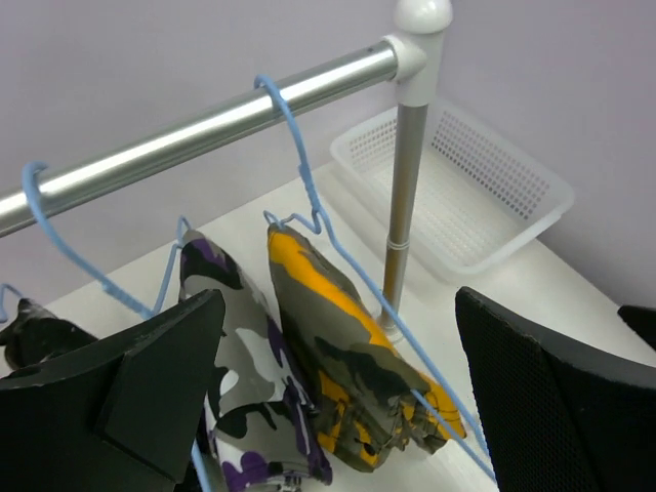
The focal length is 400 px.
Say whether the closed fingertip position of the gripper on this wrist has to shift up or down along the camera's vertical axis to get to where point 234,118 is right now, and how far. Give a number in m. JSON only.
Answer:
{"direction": "up", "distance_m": 0.082}

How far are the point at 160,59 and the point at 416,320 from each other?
0.51 meters

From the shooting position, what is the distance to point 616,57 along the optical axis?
501mm

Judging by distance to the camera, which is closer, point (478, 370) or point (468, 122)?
point (478, 370)

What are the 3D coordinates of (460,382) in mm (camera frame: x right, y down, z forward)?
(182, 194, 568)

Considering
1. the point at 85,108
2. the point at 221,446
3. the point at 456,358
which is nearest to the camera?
the point at 221,446

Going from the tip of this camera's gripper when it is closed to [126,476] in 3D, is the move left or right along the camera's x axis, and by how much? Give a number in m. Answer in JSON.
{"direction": "left", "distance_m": 0.045}

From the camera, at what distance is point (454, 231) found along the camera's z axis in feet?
2.34

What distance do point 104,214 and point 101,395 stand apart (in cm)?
62.5

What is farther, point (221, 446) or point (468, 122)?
point (468, 122)

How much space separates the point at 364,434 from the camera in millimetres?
497

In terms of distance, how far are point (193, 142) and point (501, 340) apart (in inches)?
6.30

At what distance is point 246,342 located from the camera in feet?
1.23

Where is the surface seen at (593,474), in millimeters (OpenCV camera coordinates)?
(46, 40, 70)

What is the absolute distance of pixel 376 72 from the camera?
0.716 feet

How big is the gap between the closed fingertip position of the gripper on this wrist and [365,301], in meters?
0.48

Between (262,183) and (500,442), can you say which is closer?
(500,442)

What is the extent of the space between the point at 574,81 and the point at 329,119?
0.40 m

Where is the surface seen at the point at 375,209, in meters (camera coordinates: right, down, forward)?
(0.078, -0.068, 0.741)

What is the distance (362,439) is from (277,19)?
577 millimetres

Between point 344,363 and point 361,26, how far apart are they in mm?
546

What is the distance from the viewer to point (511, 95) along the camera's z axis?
0.65m

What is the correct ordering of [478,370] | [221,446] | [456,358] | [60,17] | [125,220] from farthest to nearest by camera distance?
[125,220] → [456,358] → [60,17] → [221,446] → [478,370]

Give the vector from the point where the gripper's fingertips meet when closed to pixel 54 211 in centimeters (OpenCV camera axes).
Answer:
(-12.6, -3.5, 2.8)

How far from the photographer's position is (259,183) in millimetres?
760

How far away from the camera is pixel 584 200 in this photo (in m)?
0.63

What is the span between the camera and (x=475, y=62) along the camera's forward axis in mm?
679
